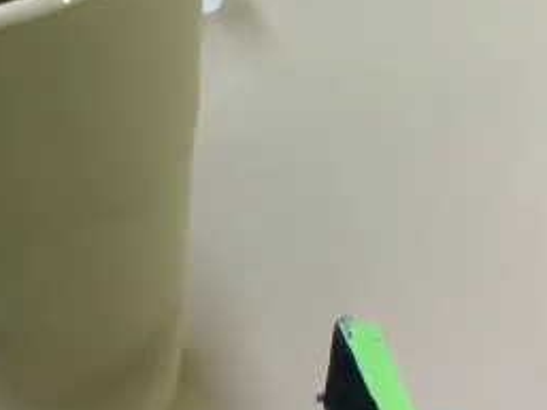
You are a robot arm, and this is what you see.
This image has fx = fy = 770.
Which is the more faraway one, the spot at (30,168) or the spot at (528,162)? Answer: the spot at (528,162)
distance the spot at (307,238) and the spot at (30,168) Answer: 171 millimetres
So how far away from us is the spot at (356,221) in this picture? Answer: 281 millimetres
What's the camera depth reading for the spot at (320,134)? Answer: 311 millimetres
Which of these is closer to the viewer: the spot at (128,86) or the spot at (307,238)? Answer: the spot at (128,86)
